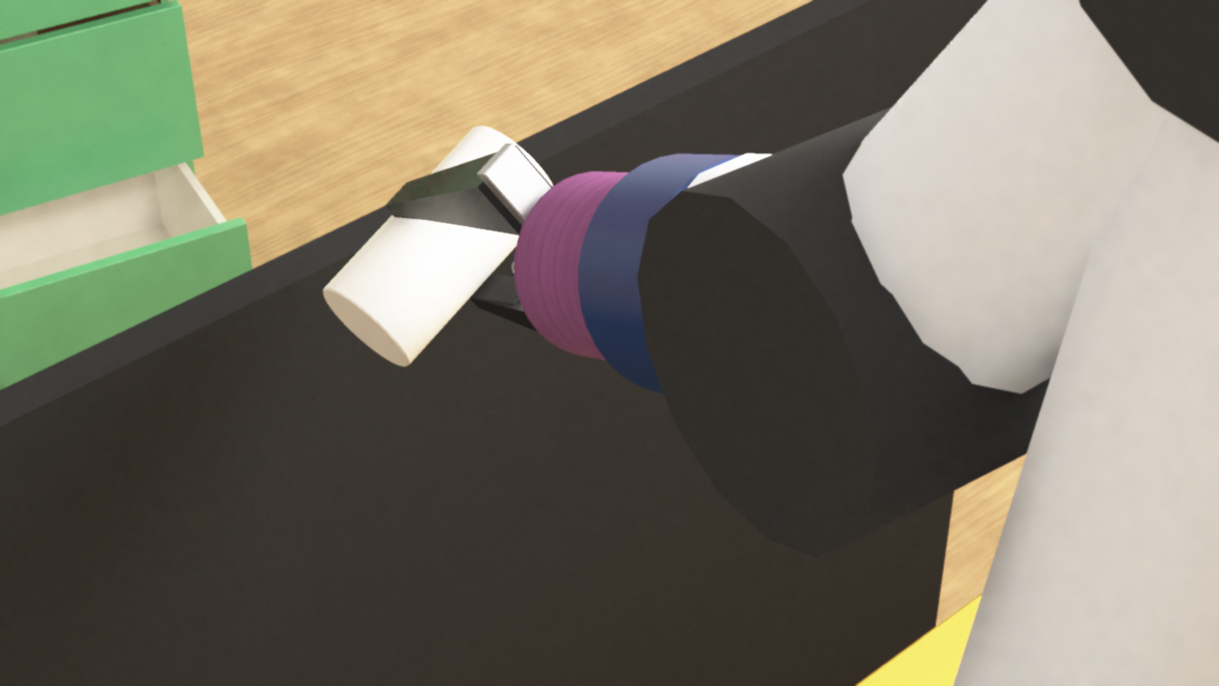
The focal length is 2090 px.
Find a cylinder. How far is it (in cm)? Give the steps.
Location: (418, 271)
Opposite edges: (377, 231), (460, 306)
Span in pixels = sqrt((460 - 377)^2 + (306 - 231)^2) = 112 px
Physical span ≈ 4.0 cm
Distance = focal length * physical span / span in pixels = 2090 * 4.0 / 112 = 74.6 cm
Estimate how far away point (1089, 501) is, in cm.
43.2
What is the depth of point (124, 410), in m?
0.869
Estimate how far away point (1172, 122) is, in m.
0.373
